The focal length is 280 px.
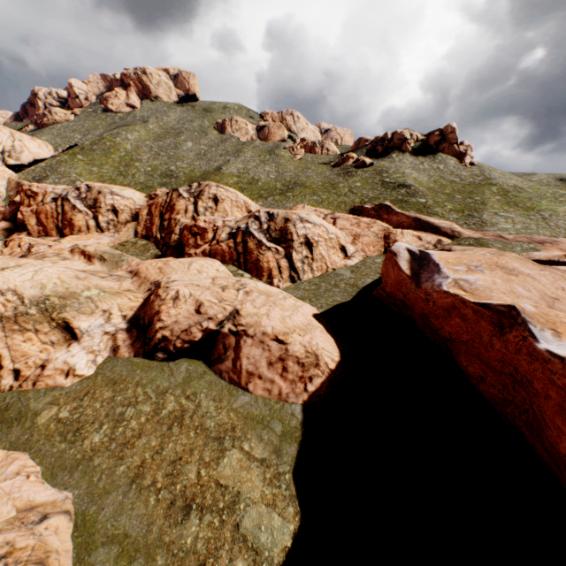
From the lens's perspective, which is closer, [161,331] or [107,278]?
[161,331]

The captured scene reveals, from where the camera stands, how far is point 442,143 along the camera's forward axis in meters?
66.6

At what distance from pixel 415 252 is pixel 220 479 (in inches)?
693

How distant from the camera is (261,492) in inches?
474

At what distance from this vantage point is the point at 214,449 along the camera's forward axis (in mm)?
13789

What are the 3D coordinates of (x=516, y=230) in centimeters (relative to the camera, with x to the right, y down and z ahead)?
(2841, -639, 3438)

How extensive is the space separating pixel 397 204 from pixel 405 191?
239 inches

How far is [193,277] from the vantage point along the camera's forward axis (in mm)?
24281

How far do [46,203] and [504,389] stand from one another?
178 ft

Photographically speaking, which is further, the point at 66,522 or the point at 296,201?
the point at 296,201

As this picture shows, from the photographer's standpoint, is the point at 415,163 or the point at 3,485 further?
the point at 415,163

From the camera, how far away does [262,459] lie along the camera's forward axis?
522 inches

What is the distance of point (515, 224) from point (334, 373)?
117 feet

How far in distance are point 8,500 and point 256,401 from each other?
10.7m

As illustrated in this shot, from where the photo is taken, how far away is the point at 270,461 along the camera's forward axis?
13164mm

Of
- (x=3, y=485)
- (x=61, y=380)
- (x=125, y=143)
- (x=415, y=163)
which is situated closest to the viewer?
(x=3, y=485)

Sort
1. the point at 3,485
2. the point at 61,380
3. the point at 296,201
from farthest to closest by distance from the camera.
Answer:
the point at 296,201 > the point at 61,380 > the point at 3,485

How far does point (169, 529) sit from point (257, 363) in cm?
831

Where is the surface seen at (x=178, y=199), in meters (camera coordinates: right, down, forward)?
(-14.33, -11.42, 38.69)

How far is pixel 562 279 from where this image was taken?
15445 millimetres

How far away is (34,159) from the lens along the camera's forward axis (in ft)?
210

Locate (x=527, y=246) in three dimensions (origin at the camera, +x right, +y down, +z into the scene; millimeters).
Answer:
(26246, -3939, 30375)

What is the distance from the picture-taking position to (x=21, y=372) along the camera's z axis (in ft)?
57.3
